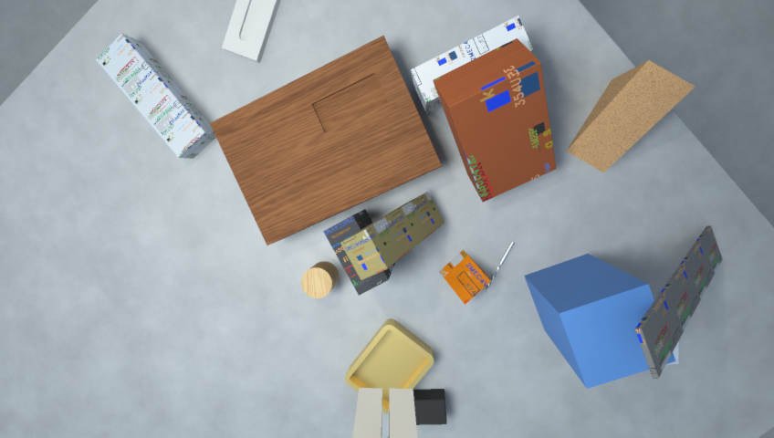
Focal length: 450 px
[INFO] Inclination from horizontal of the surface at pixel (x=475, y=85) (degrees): 46
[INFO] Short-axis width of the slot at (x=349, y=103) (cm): 3.4
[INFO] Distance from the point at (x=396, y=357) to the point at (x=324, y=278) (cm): 13.8
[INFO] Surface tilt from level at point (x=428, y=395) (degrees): 89
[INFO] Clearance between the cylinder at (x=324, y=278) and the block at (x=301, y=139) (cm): 4.5
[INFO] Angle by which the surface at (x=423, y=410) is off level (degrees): 0
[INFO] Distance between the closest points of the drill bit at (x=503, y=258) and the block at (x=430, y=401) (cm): 13.4
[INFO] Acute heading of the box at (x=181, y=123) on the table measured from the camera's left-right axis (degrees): 50
